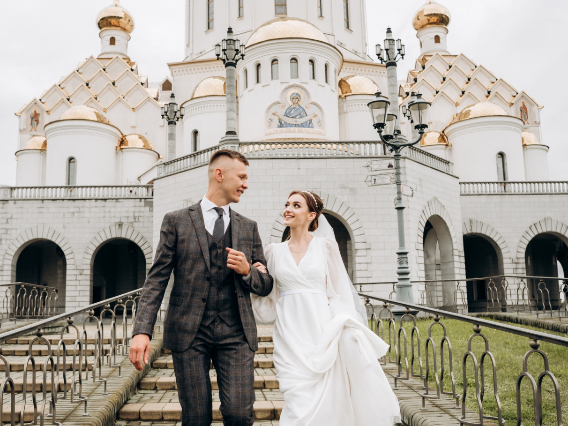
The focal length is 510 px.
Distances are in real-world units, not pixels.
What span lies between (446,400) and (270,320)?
2.46 m

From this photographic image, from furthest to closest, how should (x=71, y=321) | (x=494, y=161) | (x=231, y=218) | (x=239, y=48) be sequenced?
(x=494, y=161)
(x=239, y=48)
(x=71, y=321)
(x=231, y=218)

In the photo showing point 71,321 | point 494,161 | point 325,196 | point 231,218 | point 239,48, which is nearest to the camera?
point 231,218

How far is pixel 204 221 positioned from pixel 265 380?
3.98 metres

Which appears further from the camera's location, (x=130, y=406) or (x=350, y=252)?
(x=350, y=252)

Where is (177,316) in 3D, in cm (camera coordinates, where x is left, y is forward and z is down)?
(65, 311, 63)

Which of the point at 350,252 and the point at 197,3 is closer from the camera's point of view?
the point at 350,252

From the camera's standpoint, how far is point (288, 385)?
3.39 metres

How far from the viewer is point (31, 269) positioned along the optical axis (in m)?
25.5

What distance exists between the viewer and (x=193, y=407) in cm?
304

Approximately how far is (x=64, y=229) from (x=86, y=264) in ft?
6.06

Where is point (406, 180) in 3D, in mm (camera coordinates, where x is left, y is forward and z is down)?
(-4283, 18141, -1150)

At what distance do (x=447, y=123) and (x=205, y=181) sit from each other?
22256 mm

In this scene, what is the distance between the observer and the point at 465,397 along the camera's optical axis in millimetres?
4322

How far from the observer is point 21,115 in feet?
113

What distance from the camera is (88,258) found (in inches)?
880

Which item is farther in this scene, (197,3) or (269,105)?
(197,3)

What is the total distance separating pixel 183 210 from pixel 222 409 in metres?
1.27

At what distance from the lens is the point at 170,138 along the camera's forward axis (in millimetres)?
24520

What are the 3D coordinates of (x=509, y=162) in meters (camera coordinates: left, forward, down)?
(-12.45, 28.63, -2.79)

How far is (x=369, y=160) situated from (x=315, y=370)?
1544 centimetres

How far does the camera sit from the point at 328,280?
3838mm

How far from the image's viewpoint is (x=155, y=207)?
67.8 ft
